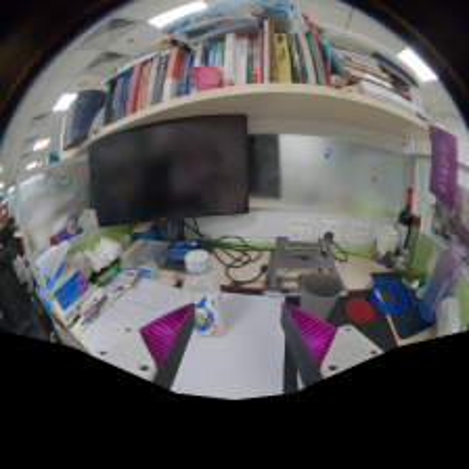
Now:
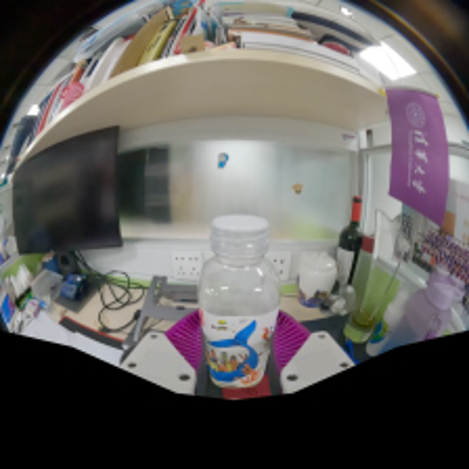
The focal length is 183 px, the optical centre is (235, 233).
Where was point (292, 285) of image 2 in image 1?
[369, 249]
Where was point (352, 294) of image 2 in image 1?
[408, 255]
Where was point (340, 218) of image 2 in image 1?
[398, 202]
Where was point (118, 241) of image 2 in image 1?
[245, 209]
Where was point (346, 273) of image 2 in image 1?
[403, 241]
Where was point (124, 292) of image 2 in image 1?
[241, 253]
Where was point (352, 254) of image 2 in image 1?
[407, 228]
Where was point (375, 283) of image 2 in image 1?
[421, 246]
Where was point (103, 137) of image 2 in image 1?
[230, 121]
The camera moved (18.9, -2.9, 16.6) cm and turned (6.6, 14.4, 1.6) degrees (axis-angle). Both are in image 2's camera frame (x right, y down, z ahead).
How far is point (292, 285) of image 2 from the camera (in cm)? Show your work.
Match in image 1: (369, 249)
Lens distortion: too large to triangulate
Estimated depth: about 48.9 cm
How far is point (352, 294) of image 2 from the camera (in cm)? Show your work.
Match in image 1: (408, 255)
Lens distortion: too large to triangulate
Estimated depth: about 33.1 cm
